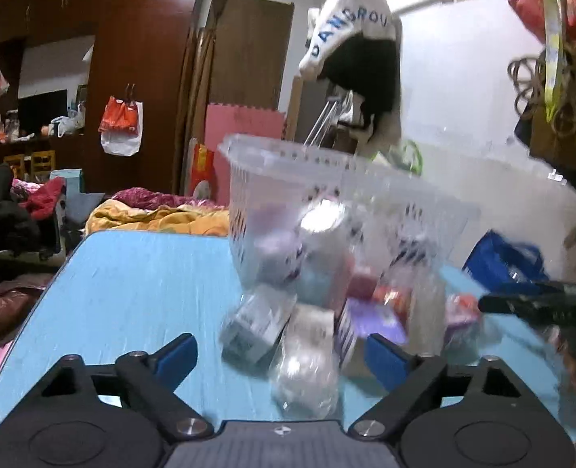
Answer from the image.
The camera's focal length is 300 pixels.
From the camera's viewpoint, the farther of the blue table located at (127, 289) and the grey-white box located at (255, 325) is the blue table.
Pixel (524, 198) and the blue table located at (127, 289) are 36.5 inches apart.
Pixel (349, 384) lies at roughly 7.4 inches from the camera.
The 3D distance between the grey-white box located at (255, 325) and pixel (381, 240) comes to 5.6 inches.
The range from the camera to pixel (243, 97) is 102.8 inches.
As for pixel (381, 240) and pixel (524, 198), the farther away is pixel (524, 198).
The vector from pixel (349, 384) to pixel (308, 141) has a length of 75.7 inches.
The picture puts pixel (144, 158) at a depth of 83.0 inches.
